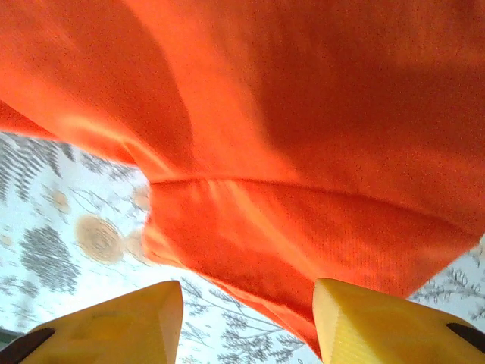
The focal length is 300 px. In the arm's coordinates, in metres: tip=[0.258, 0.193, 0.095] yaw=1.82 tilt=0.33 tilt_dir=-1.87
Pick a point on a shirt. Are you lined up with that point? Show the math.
Shirt: at (288, 227)
Going straight down, the gripper lands at: (281, 219)
Offset right in the picture ≈ 0.003 m
Offset up in the picture ≈ -0.005 m
Picture right, in the arm's axes = (cos(yaw), sin(yaw)) = (cos(1.82), sin(1.82)) = (-0.247, 0.969)
Picture up, in the arm's axes = (-sin(yaw), cos(yaw)) = (-0.969, -0.247)
Move = offset right × picture right + offset up × picture up = 0.003 × (-0.247, 0.969) + (-0.005) × (-0.969, -0.247) = (0.004, 0.004) m
New position = tip + move = (0.258, 0.193) + (0.004, 0.004) = (0.262, 0.197) m
Distance to move = √(0.004² + 0.004²) = 0.006 m
Lined up (within 0.02 m)? 0.006 < 0.02, so yes
